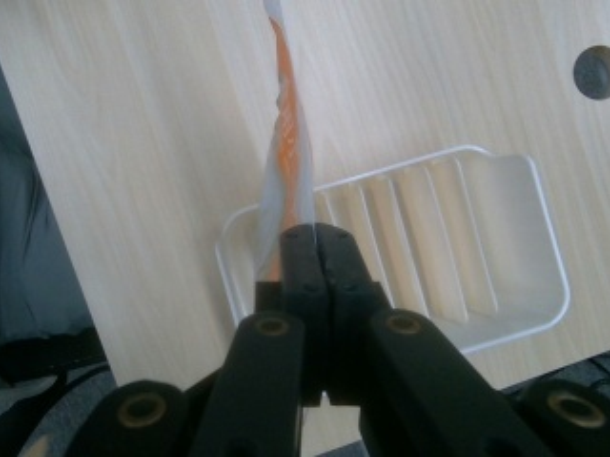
Operator: Which has the lower depth value, the point at (454, 292) or the point at (586, 143)?
Robot: the point at (454, 292)
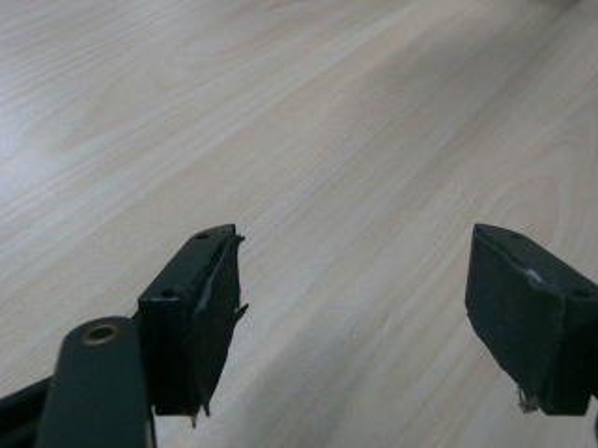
Operator: Which has the lower depth value, the point at (438, 86) or the point at (440, 368)?
Robot: the point at (440, 368)
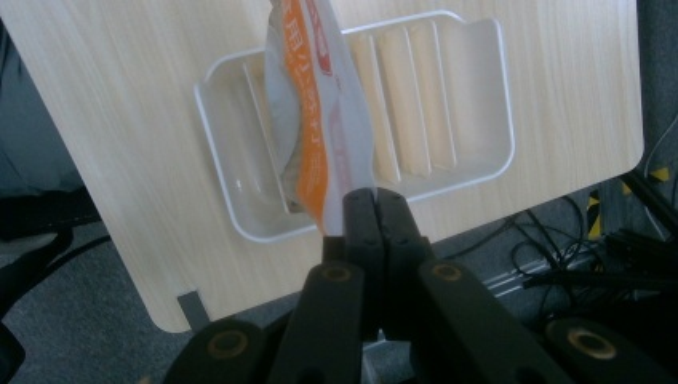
Operator: Which has the lower depth value, the point at (450, 242) or the point at (101, 132)?
Robot: the point at (101, 132)
